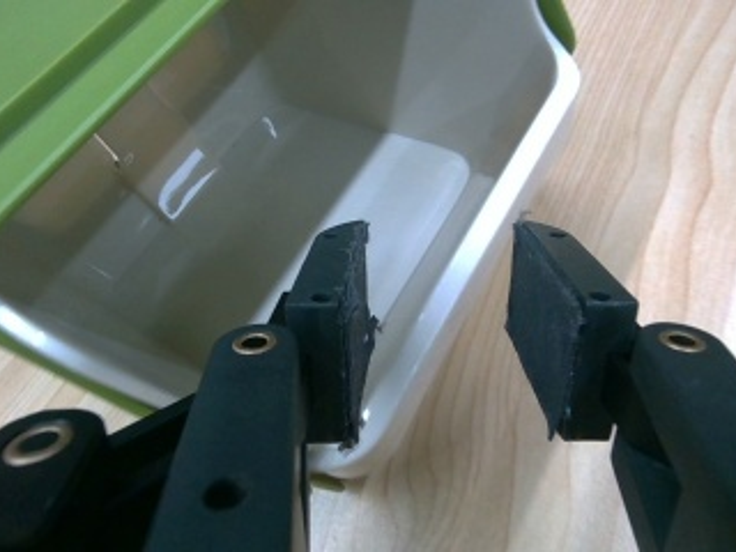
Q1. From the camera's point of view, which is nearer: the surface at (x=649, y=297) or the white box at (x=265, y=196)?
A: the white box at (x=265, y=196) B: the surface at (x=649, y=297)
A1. B

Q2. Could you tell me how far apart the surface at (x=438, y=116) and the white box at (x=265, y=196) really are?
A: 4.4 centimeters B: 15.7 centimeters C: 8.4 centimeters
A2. C

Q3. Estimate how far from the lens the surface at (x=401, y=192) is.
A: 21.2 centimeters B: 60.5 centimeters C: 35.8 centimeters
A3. A

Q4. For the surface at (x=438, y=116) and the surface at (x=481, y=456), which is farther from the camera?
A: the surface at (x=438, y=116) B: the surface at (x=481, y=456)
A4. A

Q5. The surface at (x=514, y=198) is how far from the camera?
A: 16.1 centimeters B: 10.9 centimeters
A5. B

